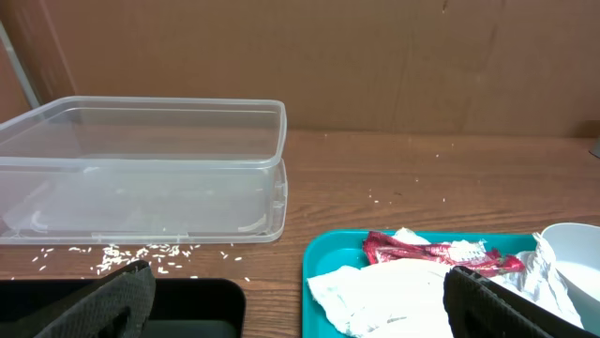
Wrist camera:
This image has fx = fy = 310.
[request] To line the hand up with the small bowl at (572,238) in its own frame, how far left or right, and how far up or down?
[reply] right 27.7 centimetres, down 12.6 centimetres
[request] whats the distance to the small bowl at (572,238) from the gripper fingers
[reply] 35.1 centimetres
